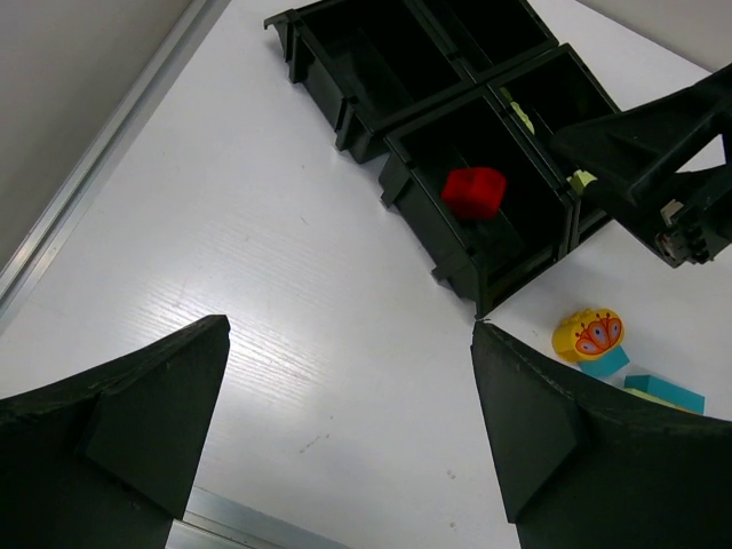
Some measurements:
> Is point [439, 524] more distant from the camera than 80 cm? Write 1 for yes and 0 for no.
0
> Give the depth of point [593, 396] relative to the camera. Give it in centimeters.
8.2 cm
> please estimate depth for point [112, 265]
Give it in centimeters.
38.4 cm
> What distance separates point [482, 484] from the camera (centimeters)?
40.0 cm
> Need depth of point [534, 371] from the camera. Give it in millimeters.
96 mm
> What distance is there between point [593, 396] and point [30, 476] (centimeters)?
9.2 cm
